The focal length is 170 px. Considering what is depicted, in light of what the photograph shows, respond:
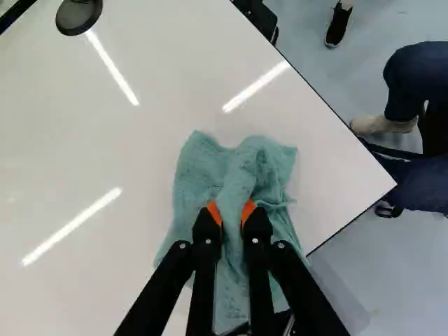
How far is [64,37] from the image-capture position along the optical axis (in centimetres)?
26.2

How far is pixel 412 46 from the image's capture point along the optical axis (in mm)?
467

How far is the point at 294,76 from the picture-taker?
0.226 metres

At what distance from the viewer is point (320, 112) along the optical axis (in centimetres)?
21.9

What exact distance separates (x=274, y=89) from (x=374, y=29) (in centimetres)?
140.8

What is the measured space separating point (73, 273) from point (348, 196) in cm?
37.7

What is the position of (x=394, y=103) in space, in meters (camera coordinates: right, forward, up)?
(0.678, 0.671, 0.289)

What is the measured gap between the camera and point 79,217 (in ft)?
0.756

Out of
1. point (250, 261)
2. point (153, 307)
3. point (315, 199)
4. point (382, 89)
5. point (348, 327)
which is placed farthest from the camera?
point (382, 89)

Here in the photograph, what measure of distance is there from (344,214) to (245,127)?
166 millimetres

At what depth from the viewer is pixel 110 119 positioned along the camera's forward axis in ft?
0.790

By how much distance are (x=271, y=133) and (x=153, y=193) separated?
0.177m

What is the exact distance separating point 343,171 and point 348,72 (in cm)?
116.1

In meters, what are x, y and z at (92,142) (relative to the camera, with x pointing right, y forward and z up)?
(-0.197, 0.240, 0.045)

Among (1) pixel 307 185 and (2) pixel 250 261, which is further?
(1) pixel 307 185

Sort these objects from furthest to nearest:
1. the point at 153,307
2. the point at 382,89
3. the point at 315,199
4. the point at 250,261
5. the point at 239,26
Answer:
the point at 382,89, the point at 239,26, the point at 315,199, the point at 250,261, the point at 153,307

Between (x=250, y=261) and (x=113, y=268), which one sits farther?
(x=113, y=268)

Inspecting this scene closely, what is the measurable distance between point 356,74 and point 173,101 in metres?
1.249

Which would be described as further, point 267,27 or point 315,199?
point 267,27

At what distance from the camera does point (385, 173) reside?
0.207 m

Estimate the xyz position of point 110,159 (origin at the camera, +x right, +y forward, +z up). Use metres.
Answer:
(-0.167, 0.235, 0.020)

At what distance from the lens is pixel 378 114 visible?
972 millimetres

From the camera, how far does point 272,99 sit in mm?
226
